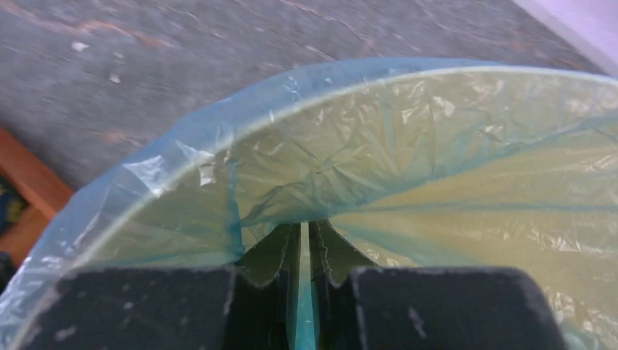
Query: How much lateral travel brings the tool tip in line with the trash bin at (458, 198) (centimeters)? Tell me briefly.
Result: Roughly 7.5 centimeters right.
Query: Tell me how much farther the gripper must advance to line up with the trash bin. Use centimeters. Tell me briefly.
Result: Still 0.6 centimeters.
